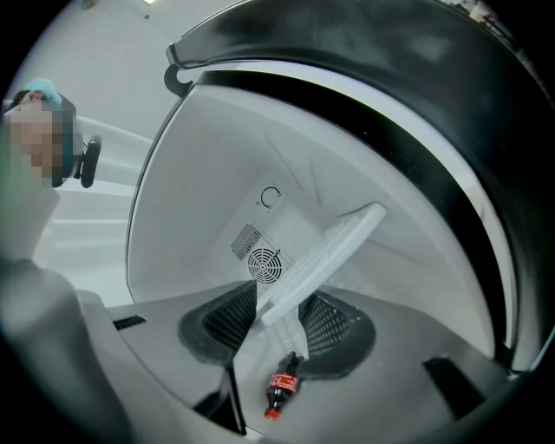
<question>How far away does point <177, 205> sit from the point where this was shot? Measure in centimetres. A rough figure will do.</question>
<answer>Approximately 16 centimetres</answer>
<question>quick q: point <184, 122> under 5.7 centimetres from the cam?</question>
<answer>Nope</answer>
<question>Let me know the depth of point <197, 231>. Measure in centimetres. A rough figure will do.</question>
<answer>Approximately 23 centimetres</answer>
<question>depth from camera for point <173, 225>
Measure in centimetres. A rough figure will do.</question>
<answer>Approximately 18 centimetres</answer>
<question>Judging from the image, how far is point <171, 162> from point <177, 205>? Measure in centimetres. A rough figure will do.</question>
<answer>Approximately 7 centimetres</answer>
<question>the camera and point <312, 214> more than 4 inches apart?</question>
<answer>Yep</answer>
